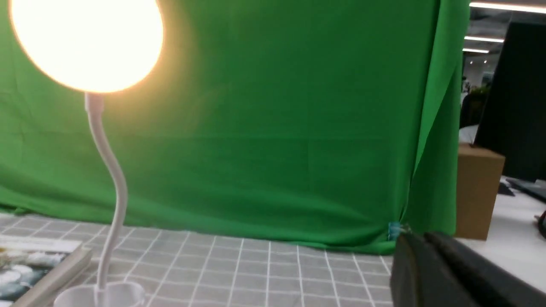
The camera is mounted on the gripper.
Find which of the cardboard box at (477, 191) and the surface at (407, 100) lies farther from the camera.
The cardboard box at (477, 191).
I want the one farther from the camera, the surface at (389, 193) or the dark panel at (505, 102).
The dark panel at (505, 102).
What's the camera depth reading for the surface at (224, 146) in cm?
Around 65.2 centimeters.
Looking at this photo, would you say the surface at (135, 244) is nearer to the camera than the surface at (462, 174)? Reply YES or NO.
YES.
distance camera the surface at (216, 136)
[cm]
Around 64.9 centimeters.
Tell me the distance from the viewpoint to the surface at (261, 198). [cm]
Around 66.4 centimeters.
How far is the dark panel at (505, 102) from the cardboard box at (477, 191) in cm?
Around 29.1 centimeters.
